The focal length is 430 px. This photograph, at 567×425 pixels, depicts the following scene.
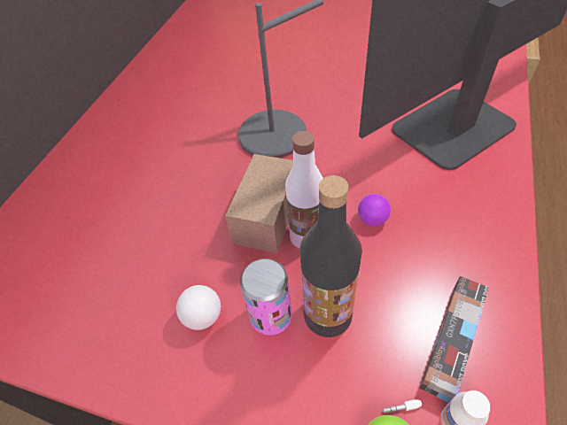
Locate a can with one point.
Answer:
[267, 296]

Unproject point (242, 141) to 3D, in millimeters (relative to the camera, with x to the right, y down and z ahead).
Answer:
(-87, -151, 908)

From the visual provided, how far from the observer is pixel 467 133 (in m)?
0.886

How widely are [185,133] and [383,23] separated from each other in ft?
1.729

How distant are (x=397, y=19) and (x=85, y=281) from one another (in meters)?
0.642

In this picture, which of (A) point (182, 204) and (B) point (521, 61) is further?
(B) point (521, 61)

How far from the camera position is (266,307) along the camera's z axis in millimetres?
576

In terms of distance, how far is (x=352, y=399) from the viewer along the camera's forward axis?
591 mm

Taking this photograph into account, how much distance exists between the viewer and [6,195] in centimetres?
86.2

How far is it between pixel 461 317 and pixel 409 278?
0.108 m

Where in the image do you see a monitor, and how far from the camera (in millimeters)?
(439, 59), 709 millimeters

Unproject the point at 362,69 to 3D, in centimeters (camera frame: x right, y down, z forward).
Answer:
(19.7, -35.5, 106.4)

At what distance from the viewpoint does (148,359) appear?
644 millimetres

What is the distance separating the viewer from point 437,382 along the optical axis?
56.0 cm

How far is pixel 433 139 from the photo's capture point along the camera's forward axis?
2.892 ft

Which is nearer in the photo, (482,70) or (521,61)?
(482,70)

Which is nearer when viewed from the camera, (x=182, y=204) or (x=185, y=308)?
(x=185, y=308)

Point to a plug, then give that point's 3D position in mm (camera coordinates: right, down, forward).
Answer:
[405,405], at (163, 259, 574)

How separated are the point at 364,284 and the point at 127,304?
15.36 inches

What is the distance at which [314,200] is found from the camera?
64.7 centimetres

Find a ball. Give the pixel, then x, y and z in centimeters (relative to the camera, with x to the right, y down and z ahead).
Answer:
(198,307), at (-12.3, 13.8, 62.2)
